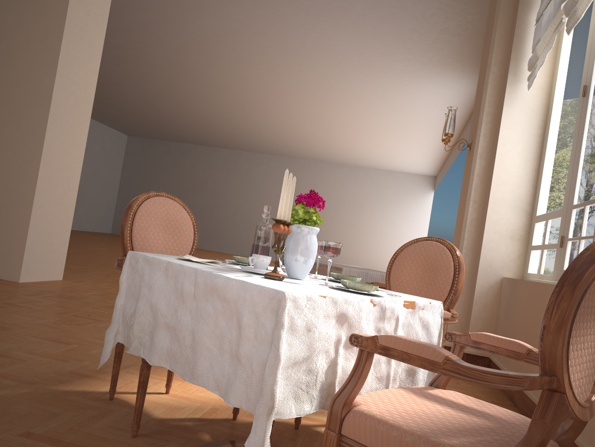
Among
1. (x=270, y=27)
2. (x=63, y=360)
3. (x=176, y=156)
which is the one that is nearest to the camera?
(x=63, y=360)

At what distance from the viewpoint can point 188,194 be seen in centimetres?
2023

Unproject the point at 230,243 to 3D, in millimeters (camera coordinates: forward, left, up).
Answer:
(19810, 2580, -530)

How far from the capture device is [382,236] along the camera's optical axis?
1881 cm

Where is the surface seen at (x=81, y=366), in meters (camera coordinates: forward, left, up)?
(2.62, 1.10, -0.70)

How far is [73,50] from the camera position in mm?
5171

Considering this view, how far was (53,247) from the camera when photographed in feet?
17.5

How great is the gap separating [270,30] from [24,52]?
13.0ft

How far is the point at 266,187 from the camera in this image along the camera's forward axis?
19678mm

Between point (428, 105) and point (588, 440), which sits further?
point (428, 105)

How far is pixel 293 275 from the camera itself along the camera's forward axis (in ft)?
5.50

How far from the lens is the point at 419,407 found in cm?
131

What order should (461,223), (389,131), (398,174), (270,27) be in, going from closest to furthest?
(461,223), (270,27), (389,131), (398,174)

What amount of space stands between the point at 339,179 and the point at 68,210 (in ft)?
47.2

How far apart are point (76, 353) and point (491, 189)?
3.32 meters

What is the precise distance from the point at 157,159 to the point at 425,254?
63.6 feet

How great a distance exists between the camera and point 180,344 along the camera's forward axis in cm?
146

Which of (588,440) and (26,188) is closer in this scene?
(588,440)

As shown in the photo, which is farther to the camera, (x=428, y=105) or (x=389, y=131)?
(x=389, y=131)

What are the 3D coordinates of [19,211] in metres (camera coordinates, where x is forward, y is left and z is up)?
(4.97, 2.68, 0.18)

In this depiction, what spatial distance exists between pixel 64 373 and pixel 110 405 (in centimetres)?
45

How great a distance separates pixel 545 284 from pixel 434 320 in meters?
1.69

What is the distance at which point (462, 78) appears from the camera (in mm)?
8697
